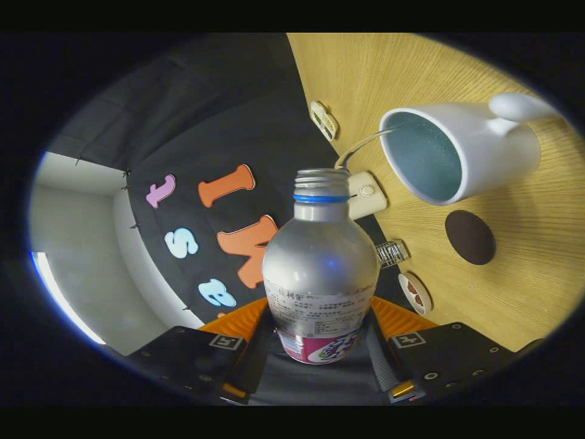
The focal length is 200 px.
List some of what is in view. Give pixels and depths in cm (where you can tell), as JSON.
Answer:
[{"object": "plain pale wall", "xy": [75, 244]}, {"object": "uncapped bottle", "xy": [320, 268], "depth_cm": 8.4}, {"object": "white cup", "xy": [453, 152]}, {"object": "dark coaster", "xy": [470, 237]}, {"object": "lighter ceiling panel", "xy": [78, 174]}, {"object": "table", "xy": [538, 256]}]

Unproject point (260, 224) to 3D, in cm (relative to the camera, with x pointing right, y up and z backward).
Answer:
(-13.8, -2.5, -85.1)

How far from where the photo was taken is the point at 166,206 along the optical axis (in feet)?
2.956

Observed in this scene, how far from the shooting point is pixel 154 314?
1.224m

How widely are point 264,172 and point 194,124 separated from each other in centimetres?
50.2

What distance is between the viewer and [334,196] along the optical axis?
0.297ft

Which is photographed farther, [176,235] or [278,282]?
[176,235]

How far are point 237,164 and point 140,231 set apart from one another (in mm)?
769

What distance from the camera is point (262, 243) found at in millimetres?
859

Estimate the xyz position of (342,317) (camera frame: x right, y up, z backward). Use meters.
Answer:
(0.025, -0.058, -0.089)

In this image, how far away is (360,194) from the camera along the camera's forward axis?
1.432 feet

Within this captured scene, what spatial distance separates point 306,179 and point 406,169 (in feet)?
0.273

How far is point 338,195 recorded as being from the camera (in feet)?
0.299

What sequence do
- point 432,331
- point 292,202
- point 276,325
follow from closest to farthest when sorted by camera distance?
point 432,331 < point 276,325 < point 292,202

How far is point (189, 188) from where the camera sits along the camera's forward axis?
87.4cm

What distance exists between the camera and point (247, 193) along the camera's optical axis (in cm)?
84.4

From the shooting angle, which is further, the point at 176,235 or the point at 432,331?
the point at 176,235

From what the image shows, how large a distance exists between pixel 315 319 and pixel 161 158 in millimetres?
1154
